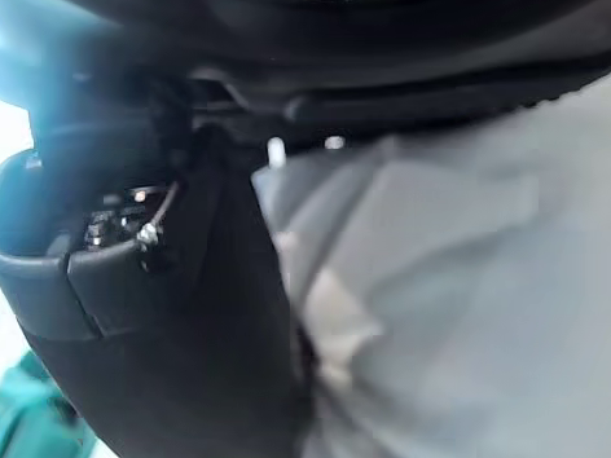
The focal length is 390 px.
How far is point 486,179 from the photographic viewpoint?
0.10 metres

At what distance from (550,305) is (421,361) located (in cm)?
3.1

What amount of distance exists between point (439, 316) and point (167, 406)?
0.07 metres

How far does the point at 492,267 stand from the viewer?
0.10 metres

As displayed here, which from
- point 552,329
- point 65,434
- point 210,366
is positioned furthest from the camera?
point 65,434

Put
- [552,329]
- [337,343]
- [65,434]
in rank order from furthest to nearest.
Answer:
1. [65,434]
2. [337,343]
3. [552,329]

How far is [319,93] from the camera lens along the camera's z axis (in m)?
0.07

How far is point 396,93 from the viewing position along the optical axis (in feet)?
0.21

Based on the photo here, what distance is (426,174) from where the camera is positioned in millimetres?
116

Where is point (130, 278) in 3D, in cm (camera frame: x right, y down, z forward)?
(-2.3, 0.7, 5.1)

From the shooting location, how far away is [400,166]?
0.394ft

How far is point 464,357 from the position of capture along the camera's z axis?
0.297 ft

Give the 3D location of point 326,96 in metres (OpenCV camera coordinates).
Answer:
(0.004, -0.022, 0.065)

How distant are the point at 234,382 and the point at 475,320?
0.06 m

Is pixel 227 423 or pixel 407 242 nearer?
pixel 227 423

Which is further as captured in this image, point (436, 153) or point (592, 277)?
point (436, 153)

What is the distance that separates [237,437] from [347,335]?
0.173 ft

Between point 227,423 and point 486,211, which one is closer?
point 227,423

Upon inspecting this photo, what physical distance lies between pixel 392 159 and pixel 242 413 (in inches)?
3.34

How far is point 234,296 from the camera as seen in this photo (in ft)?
0.20

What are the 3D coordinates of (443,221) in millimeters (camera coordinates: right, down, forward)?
(38, -2, 110)

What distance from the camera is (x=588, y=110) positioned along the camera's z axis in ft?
0.33
